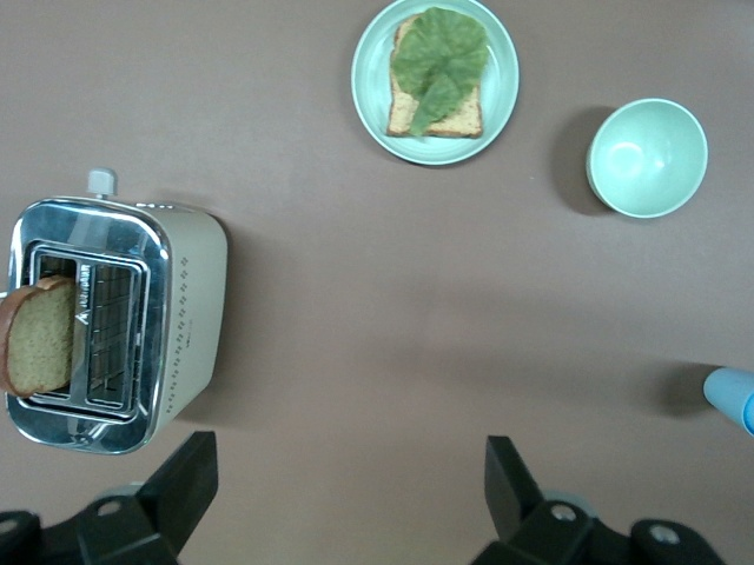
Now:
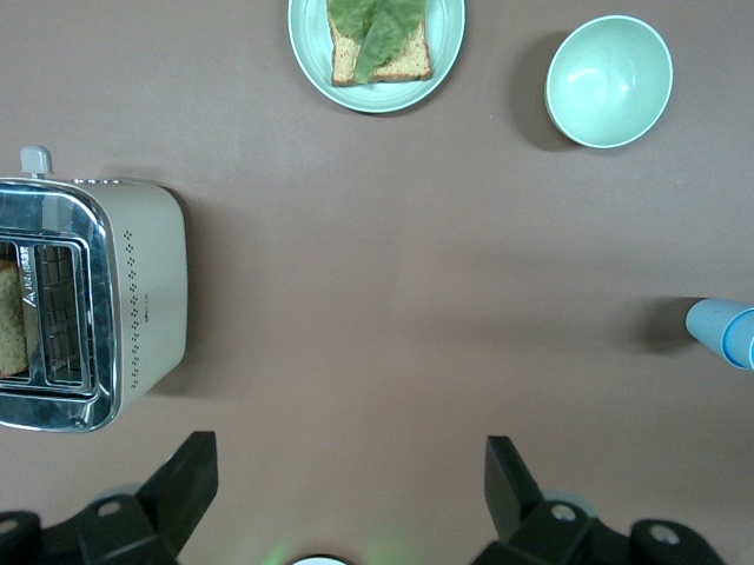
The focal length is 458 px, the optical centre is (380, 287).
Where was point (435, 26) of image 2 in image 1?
[489, 91]
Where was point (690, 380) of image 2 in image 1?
[705, 446]
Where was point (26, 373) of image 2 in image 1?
[65, 390]
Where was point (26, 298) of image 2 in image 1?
[79, 315]
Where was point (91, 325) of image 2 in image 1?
[140, 347]
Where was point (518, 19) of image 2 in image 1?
[565, 91]
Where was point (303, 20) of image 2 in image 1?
[365, 73]
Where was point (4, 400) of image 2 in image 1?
[39, 416]
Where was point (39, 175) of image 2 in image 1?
[104, 197]
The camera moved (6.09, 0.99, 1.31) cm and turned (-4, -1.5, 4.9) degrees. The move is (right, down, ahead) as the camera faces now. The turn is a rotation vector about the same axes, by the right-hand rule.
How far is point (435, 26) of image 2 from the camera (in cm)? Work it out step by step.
In image 1: (489, 91)
Lens distortion: small
Corrected for the turn = (489, 91) rotated by (4, 1.5, -4.9) degrees = (486, 41)
Shift in x = 486 - 435 = 51 px
Pixels from centre = 486 - 380 = 106 px
Depth = (focal length * move right - pixels from centre * move ahead) / shift = (458 * 6.09 - 106 * 1.31) / 51 = (2789.22 - 138.86) / 51 = 2650.36 / 51 = 52.0 cm
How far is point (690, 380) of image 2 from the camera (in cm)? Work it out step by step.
In image 1: (705, 446)
Lens distortion: small
Corrected for the turn = (705, 446) rotated by (4, 1.5, -4.9) degrees = (728, 385)
Shift in x = 728 - 690 = 38 px
Pixels from centre = 728 - 380 = 348 px
Depth = (focal length * move right - pixels from centre * move ahead) / shift = (458 * 6.09 - 348 * 1.31) / 38 = (2789.22 - 455.88) / 38 = 2333.34 / 38 = 61.4 cm
